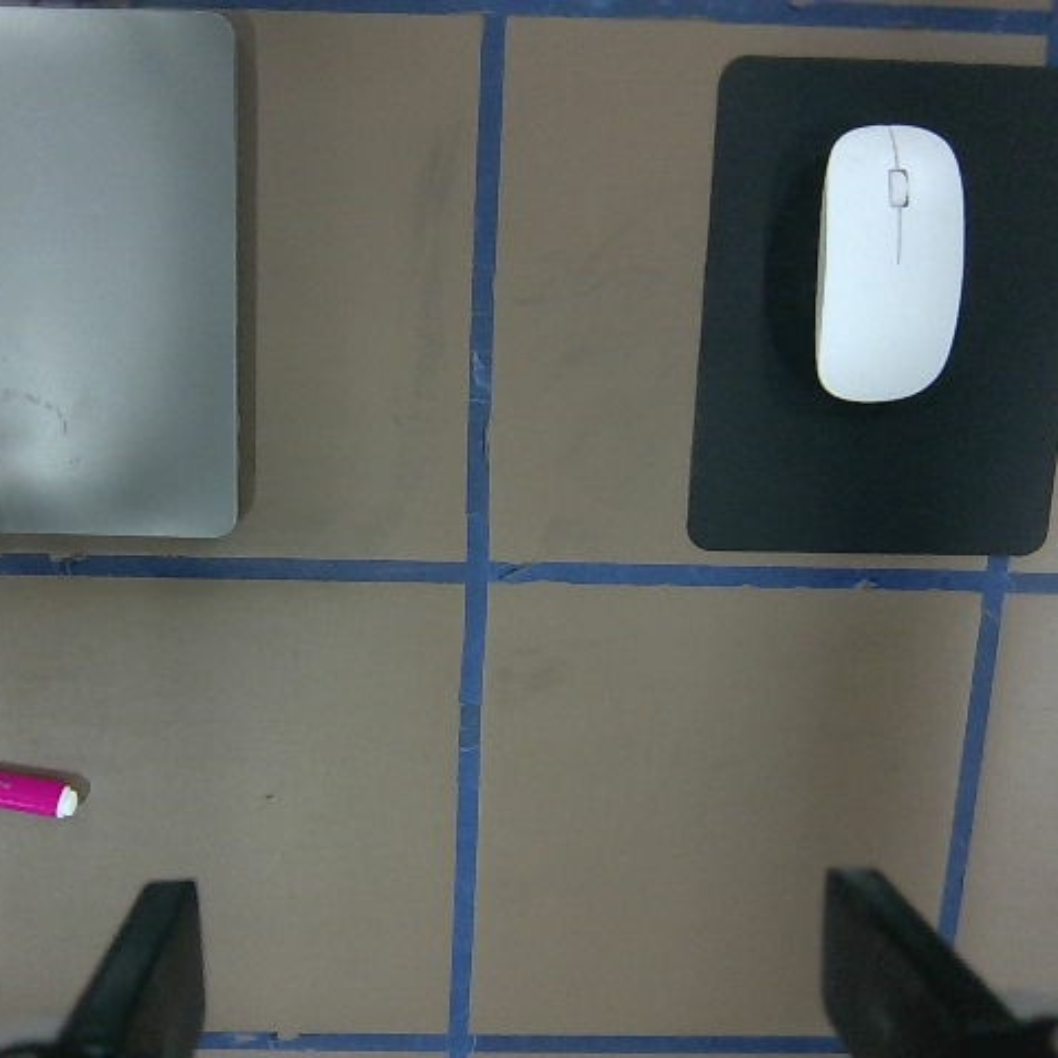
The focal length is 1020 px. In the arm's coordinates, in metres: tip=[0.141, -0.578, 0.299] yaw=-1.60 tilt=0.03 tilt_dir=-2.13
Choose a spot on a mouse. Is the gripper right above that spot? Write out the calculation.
Mouse: pixel (893, 188)
Spot straight below the gripper: (445, 583)
Offset right in the picture ≈ 0.181 m
Offset up in the picture ≈ 0.160 m
Picture right, in the arm's axes = (cos(yaw), sin(yaw)) = (cos(-1.60), sin(-1.60)) = (-0.029, -1.000)
Picture up, in the arm's axes = (-sin(yaw), cos(yaw)) = (1.000, -0.029)
Move = offset right * picture right + offset up * picture up = 0.181 * (-0.029, -1.000) + 0.160 * (1.000, -0.029) = (0.155, -0.186) m
Target = tip + move = (0.141, -0.578) + (0.155, -0.186) = (0.296, -0.764) m
Length of the move = sqrt(0.155^2 + (-0.186)^2) = 0.242 m
Lined up (within 0.02 m)? 0.242 >= 0.02, so no
